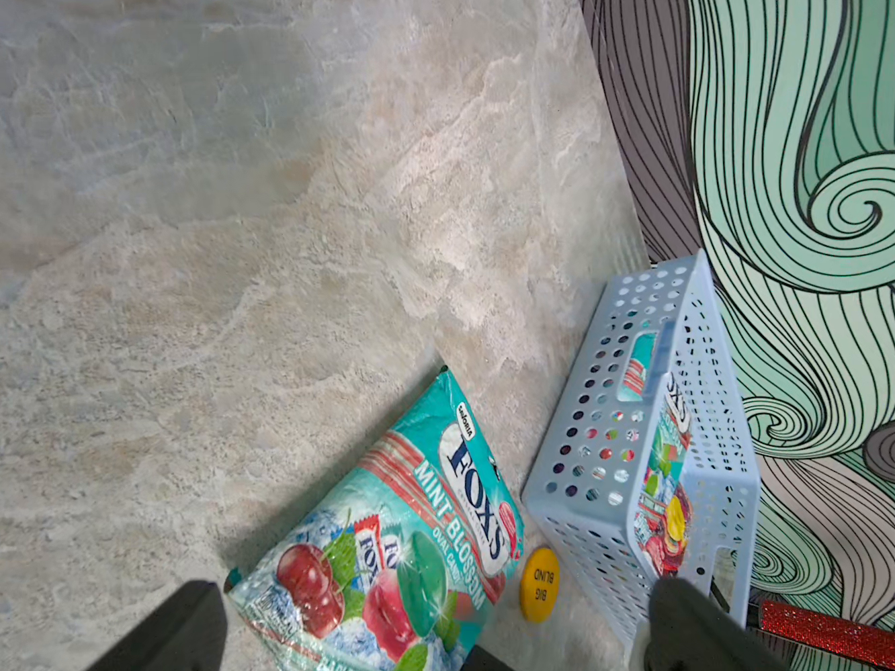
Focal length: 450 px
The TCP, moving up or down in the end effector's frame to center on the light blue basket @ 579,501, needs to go 13.0 cm down.
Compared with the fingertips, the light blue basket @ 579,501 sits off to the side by 9.4 cm to the right.
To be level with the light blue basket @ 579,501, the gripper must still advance 15.7 cm.
